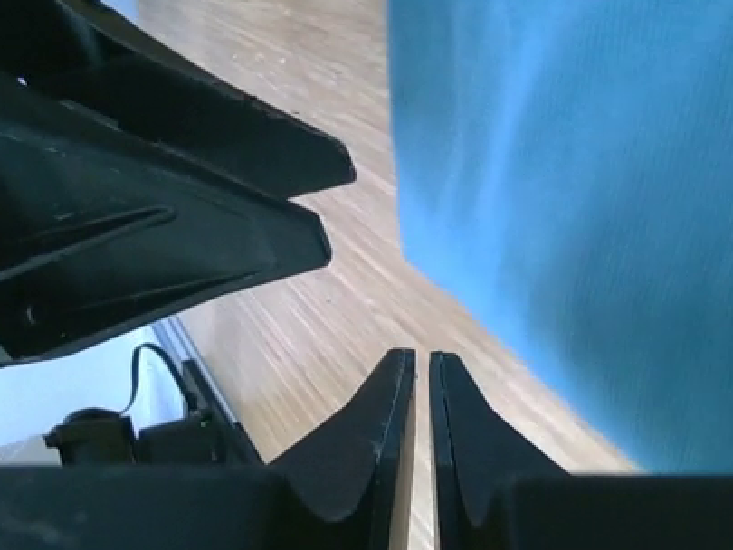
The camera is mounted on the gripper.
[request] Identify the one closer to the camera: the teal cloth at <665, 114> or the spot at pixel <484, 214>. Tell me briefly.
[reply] That's the teal cloth at <665, 114>.
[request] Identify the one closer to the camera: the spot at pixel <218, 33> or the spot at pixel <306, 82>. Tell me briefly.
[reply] That's the spot at pixel <306, 82>.
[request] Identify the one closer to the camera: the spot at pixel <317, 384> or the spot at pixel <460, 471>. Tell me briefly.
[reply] That's the spot at pixel <460, 471>.
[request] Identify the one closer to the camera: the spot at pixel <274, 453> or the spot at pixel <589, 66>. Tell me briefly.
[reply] That's the spot at pixel <589, 66>.
